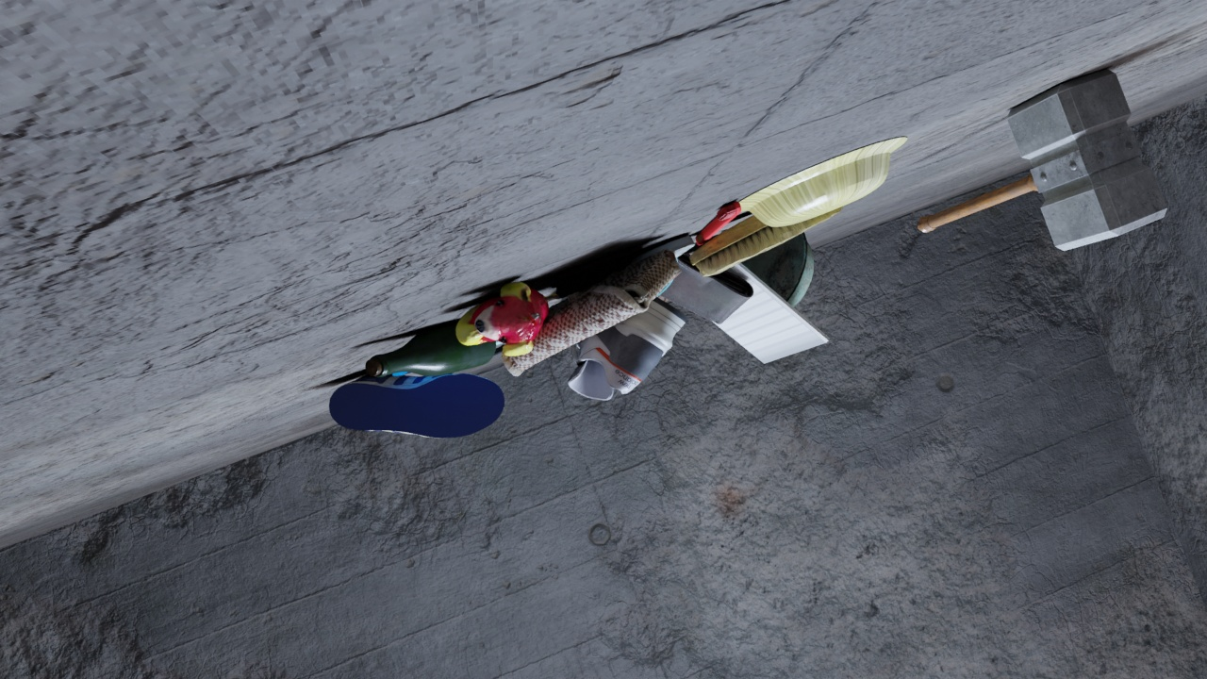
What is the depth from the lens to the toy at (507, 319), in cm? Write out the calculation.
Edges: (459, 320), (545, 320)
Real size across the line of sight ≈ 8.4 cm
Size in the image = 545 - 459 = 86 px
Focal length ≈ 870 px
Depth = focal length * real size / size in the image = 870 * 8.4 / 86 = 85.0 cm
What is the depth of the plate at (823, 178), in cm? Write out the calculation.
Edges: (741, 206), (907, 139)
Real size across the line of sight ≈ 18.2 cm
Size in the image = sqrt((907 - 741)^2 + (206 - 139)^2) = 179 px
Depth = focal length * real size / size in the image = 870 * 18.2 / 179 = 88.5 cm
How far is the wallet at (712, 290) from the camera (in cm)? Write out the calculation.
Edges: (679, 265), (752, 295)
Real size across the line of sight ≈ 10.7 cm
Size in the image = sqrt((752 - 679)^2 + (295 - 265)^2) = 79 px
Depth = focal length * real size / size in the image = 870 * 10.7 / 79 = 117.8 cm
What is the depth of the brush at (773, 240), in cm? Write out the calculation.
Edges: (699, 272), (836, 209)
Real size across the line of sight ≈ 17.4 cm
Size in the image = sqrt((836 - 699)^2 + (272 - 209)^2) = 151 px
Depth = focal length * real size / size in the image = 870 * 17.4 / 151 = 100.3 cm
